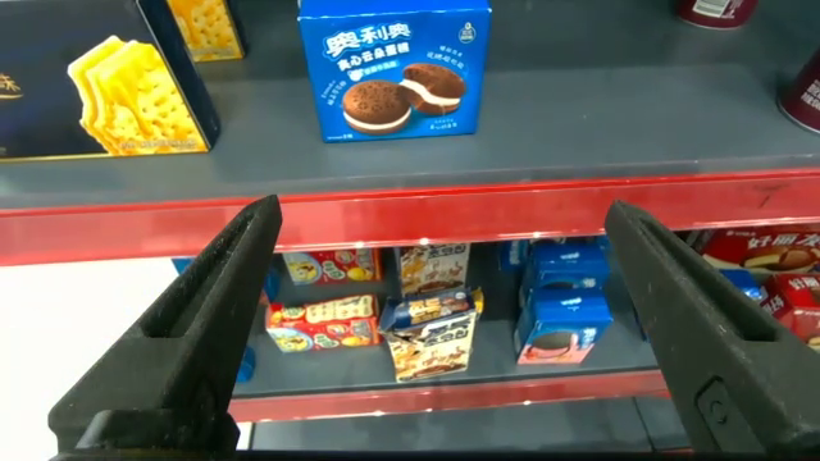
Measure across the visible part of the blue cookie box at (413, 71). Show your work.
Real span ≈ 10.1 cm
Endpoints: (309, 71), (483, 71)
Apparent span = 483 − 309 = 174 px
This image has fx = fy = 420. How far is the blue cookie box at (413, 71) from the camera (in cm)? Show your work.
Depth = focal length × real span / apparent span = 420 × 10.1 / 174 = 24.4 cm
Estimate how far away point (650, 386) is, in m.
0.580
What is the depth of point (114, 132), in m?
0.262
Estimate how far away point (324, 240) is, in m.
0.267
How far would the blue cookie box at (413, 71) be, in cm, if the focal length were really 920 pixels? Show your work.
Depth = focal length × real span / apparent span = 920 × 10.1 / 174 = 53.4 cm
